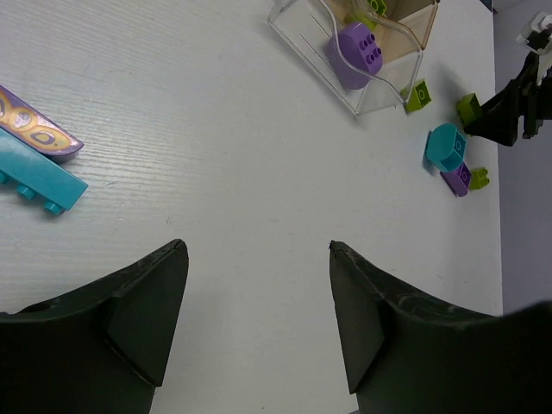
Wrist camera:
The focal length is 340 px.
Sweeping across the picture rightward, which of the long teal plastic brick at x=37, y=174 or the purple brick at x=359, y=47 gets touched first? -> The long teal plastic brick
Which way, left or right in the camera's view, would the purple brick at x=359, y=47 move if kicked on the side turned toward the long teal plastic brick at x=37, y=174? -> Right
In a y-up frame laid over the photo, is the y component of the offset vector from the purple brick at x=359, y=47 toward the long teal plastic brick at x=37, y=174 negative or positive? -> Negative
